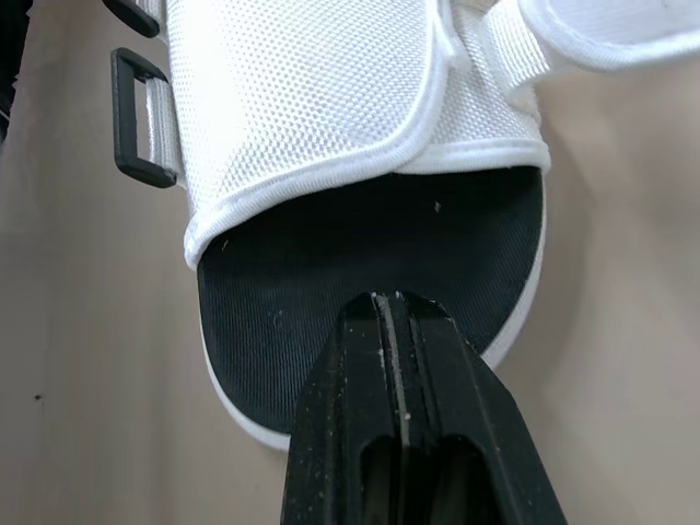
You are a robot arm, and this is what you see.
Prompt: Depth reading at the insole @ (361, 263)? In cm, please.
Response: 12.0 cm

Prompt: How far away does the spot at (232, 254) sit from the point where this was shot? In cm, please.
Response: 12.2 cm

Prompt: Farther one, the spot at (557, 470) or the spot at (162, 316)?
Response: The spot at (162, 316)

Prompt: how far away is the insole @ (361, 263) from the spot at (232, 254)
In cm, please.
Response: 3.7 cm

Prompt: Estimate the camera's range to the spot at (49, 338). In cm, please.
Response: 14.3 cm

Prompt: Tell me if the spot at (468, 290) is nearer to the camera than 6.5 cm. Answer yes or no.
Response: No

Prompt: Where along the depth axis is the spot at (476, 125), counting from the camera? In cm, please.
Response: 10.5 cm

